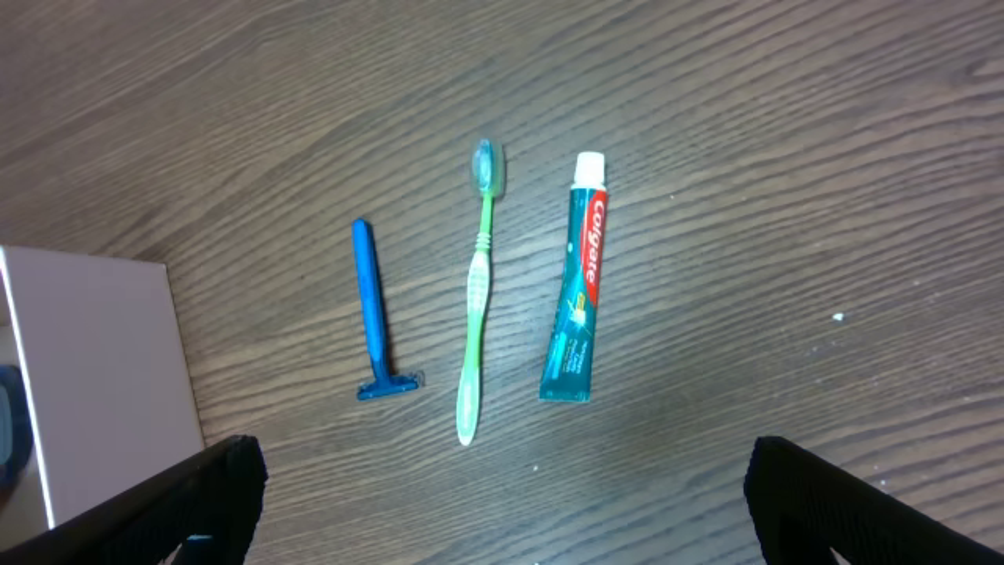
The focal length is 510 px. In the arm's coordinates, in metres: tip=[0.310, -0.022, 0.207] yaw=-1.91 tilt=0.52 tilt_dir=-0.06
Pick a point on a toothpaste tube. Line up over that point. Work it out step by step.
Toothpaste tube: at (567, 377)
Spot straight below the gripper: (554, 366)
Offset right in the image ≈ 0.006 m
Offset up in the image ≈ -0.006 m
Image right, in the arm's axes = (cos(yaw), sin(yaw)) = (cos(-1.91), sin(-1.91)) = (-0.333, -0.943)
Image up, in the arm's axes = (-sin(yaw), cos(yaw)) = (0.943, -0.333)
Move = offset right × image right + offset up × image up = 0.006 × (-0.333, -0.943) + (-0.006) × (0.943, -0.333) = (-0.008, -0.004) m
Target = tip + move = (0.310, -0.022) + (-0.008, -0.004) = (0.302, -0.026) m
Distance to move = √((-0.008)² + (-0.004)²) = 0.009 m
Lined up before moving (within 0.02 m)? 0.009 < 0.02, so yes
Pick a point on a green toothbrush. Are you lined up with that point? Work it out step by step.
Green toothbrush: at (490, 157)
Spot straight below the gripper: (554, 366)
Offset right in the image ≈ -0.039 m
Offset up in the image ≈ 0.124 m
Image right, in the arm's axes = (cos(yaw), sin(yaw)) = (cos(-1.91), sin(-1.91)) = (-0.333, -0.943)
Image up, in the arm's axes = (-sin(yaw), cos(yaw)) = (0.943, -0.333)
Move = offset right × image right + offset up × image up = -0.039 × (-0.333, -0.943) + 0.124 × (0.943, -0.333) = (0.130, -0.005) m
Target = tip + move = (0.310, -0.022) + (0.130, -0.005) = (0.440, -0.027) m
Distance to move = √(0.130² + (-0.005)²) = 0.130 m
Lined up (within 0.02 m)? 0.130 ≥ 0.02, so no
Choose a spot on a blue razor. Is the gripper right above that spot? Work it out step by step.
Blue razor: at (388, 383)
Spot straight below the gripper: (554, 366)
Offset right in the image ≈ -0.104 m
Offset up in the image ≈ -0.014 m
Image right, in the arm's axes = (cos(yaw), sin(yaw)) = (cos(-1.91), sin(-1.91)) = (-0.333, -0.943)
Image up, in the arm's axes = (-sin(yaw), cos(yaw)) = (0.943, -0.333)
Move = offset right × image right + offset up × image up = -0.104 × (-0.333, -0.943) + (-0.014) × (0.943, -0.333) = (0.021, 0.103) m
Target = tip + move = (0.310, -0.022) + (0.021, 0.103) = (0.331, 0.081) m
Distance to move = √(0.021² + 0.103²) = 0.105 m
Lined up (within 0.02 m)? 0.105 ≥ 0.02, so no
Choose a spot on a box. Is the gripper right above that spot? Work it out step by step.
Box: at (88, 324)
Spot straight below the gripper: (554, 366)
Offset right in the image ≈ -0.268 m
Offset up in the image ≈ 0.022 m
Image right, in the arm's axes = (cos(yaw), sin(yaw)) = (cos(-1.91), sin(-1.91)) = (-0.333, -0.943)
Image up, in the arm's axes = (-sin(yaw), cos(yaw)) = (0.943, -0.333)
Move = offset right × image right + offset up × image up = -0.268 × (-0.333, -0.943) + 0.022 × (0.943, -0.333) = (0.110, 0.245) m
Target = tip + move = (0.310, -0.022) + (0.110, 0.245) = (0.420, 0.223) m
Distance to move = √(0.110² + 0.245²) = 0.269 m
Lined up (within 0.02 m)? 0.269 ≥ 0.02, so no
